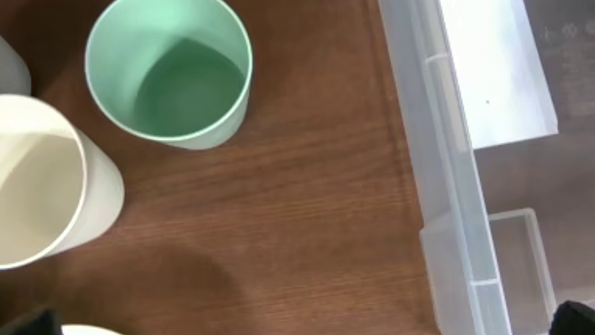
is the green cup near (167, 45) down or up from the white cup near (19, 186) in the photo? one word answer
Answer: up
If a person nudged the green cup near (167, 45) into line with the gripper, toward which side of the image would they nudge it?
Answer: right
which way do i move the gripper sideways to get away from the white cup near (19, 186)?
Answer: right
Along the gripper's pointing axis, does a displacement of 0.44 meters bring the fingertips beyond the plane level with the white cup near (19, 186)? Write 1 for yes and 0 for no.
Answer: 1
